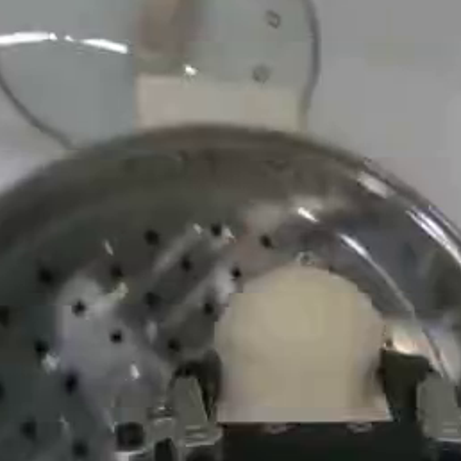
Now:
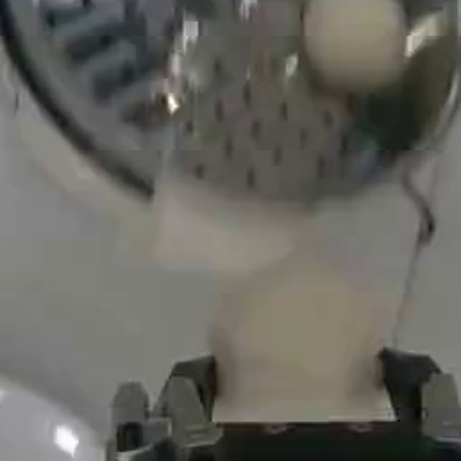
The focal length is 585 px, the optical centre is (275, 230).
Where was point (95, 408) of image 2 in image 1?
out of view
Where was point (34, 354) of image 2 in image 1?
out of view
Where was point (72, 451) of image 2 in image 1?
out of view
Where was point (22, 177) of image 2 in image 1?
out of view
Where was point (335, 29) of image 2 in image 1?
out of view
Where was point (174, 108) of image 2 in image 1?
out of view
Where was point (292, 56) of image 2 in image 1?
out of view
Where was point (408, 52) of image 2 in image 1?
out of view
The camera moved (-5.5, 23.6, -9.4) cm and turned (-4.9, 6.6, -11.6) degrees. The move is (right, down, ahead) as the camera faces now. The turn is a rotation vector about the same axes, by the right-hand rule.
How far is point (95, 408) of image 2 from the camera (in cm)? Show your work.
In image 1: out of view, so can't triangulate
Estimated depth ≈ 45.0 cm
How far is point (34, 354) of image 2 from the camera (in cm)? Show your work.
In image 1: out of view, so can't triangulate
Estimated depth ≈ 43.4 cm
